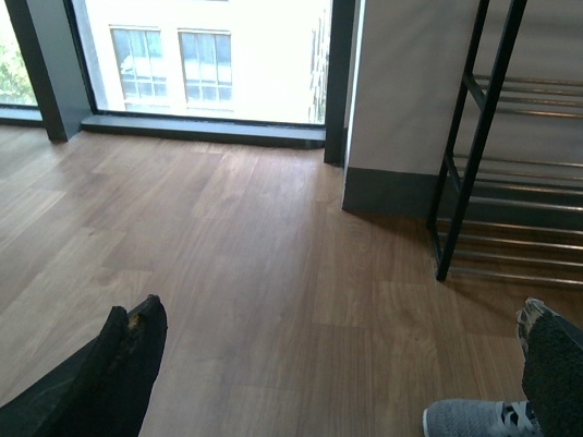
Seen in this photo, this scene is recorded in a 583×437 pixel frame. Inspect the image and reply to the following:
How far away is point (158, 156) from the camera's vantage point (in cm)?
140.0

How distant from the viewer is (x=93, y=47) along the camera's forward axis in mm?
1463

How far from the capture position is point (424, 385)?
0.661m

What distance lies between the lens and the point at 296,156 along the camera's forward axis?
55.70 inches

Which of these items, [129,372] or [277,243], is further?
[277,243]

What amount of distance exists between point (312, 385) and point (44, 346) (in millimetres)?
451

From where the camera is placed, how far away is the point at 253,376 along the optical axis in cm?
67.6

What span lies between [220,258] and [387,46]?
0.538 meters

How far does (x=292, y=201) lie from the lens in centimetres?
114.8

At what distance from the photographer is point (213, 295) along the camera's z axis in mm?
820

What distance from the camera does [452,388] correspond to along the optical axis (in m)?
0.654

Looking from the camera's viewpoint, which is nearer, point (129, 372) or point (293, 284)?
point (129, 372)

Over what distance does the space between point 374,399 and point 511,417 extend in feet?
0.610

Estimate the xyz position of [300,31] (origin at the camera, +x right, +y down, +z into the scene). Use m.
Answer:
(0.028, -0.589, 1.363)

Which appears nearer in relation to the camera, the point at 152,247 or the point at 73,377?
the point at 73,377

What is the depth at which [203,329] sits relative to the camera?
75.2 cm

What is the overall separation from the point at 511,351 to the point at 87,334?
715 mm

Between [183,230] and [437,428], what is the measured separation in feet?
2.231

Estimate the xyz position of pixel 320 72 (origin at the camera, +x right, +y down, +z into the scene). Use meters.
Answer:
(0.096, -0.475, 1.412)

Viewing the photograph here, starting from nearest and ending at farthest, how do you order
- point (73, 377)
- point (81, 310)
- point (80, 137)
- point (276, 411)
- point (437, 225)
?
point (73, 377)
point (276, 411)
point (81, 310)
point (437, 225)
point (80, 137)

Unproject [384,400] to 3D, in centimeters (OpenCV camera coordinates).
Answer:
(13.8, 27.1, 64.1)

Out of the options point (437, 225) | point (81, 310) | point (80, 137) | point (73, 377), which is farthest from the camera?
point (80, 137)

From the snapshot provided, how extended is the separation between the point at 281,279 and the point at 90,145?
38.21 inches
